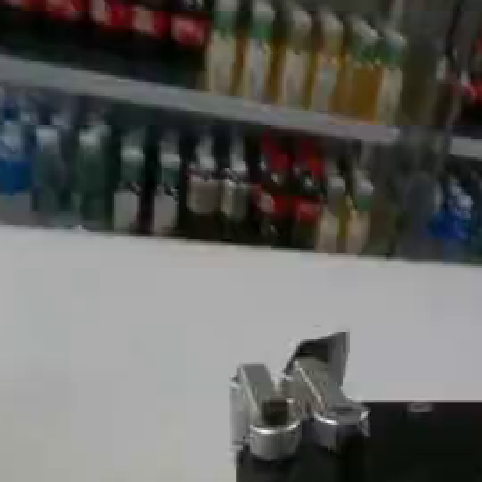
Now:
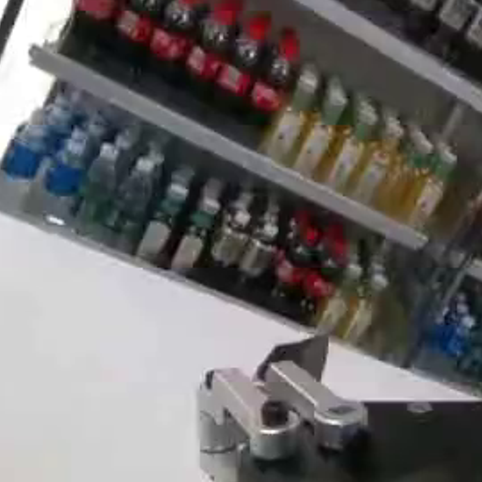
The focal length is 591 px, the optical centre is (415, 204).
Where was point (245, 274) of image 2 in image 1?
[228, 218]
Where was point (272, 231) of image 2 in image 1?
[242, 168]
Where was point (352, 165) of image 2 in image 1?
[301, 76]
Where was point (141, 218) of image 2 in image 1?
[105, 192]
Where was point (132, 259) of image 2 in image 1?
[113, 235]
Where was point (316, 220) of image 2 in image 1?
[284, 144]
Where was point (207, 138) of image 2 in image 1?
[142, 91]
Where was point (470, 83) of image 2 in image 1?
out of view
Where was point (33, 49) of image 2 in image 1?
out of view
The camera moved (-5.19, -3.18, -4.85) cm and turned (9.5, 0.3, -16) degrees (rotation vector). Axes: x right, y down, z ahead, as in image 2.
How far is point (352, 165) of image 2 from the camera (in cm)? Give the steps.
Match in image 1: (301, 76)
Lens distortion: small
Without the rotation = (301, 76) rotated by (-9.5, -0.3, 16) degrees = (326, 149)
Disparity in x = 326 - 352 = -26 px
Pixels from centre = 326 - 415 = -89 px
Depth = (focal length · move right - pixels from centre · move ahead) / disparity = (591 · (-5.19) - (-89) · (-4.85)) / (-26) = (-3067.29 - 431.65) / (-26) = -3498.94 / (-26) = 134.6 cm
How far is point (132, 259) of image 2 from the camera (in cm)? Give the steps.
Match in image 1: (113, 235)
Lens distortion: small
Without the rotation = (113, 235) rotated by (-9.5, -0.3, 16) degrees = (95, 247)
Disparity in x = 95 - 132 = -37 px
Pixels from centre = 95 - 415 = -320 px
Depth = (focal length · move right - pixels from centre · move ahead) / disparity = (591 · (-5.19) - (-320) · (-4.85)) / (-37) = (-3067.29 - 1552) / (-37) = -4619.29 / (-37) = 124.8 cm
